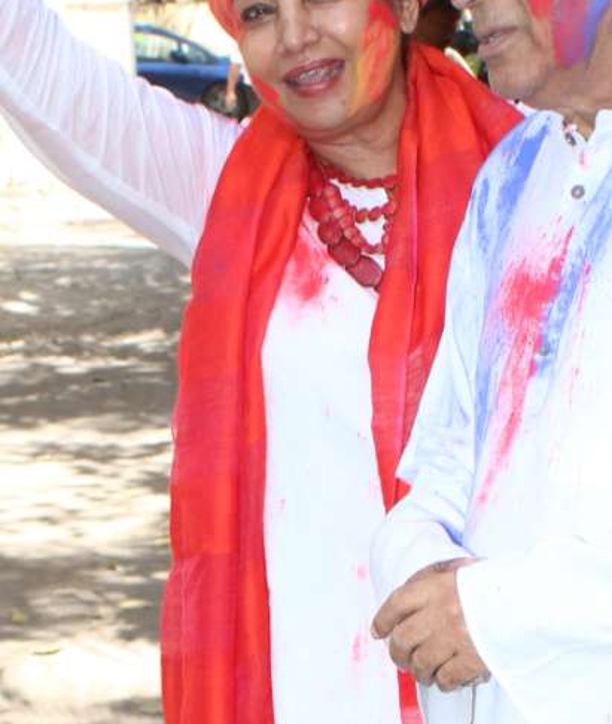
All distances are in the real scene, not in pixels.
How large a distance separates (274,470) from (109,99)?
594 millimetres

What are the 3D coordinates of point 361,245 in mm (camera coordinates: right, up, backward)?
(78, 165, -2809)

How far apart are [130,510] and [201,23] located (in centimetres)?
3521

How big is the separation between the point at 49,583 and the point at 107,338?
5.02 metres

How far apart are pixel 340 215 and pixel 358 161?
3.3 inches

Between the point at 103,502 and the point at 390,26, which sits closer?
the point at 390,26

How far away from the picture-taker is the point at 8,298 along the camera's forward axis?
13.3 m

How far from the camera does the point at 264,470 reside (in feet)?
8.99

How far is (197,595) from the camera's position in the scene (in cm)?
275

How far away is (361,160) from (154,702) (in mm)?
3299

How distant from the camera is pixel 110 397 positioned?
10219mm

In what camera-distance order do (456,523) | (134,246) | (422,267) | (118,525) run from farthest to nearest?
(134,246) > (118,525) > (422,267) > (456,523)

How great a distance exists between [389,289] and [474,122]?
33 cm

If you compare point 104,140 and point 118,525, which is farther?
point 118,525

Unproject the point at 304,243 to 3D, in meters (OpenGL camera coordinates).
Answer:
(0.00, 0.17, -2.83)

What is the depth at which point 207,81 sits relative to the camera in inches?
1093

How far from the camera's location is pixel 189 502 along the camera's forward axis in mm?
2767

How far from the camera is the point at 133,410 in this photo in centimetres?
985

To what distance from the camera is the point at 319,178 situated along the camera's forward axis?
2.90 metres

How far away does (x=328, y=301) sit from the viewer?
277 cm

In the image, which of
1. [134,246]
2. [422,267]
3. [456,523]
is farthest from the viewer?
[134,246]

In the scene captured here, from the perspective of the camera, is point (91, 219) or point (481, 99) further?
point (91, 219)

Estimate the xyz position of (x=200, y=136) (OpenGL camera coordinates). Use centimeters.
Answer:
(-16, 34, -301)
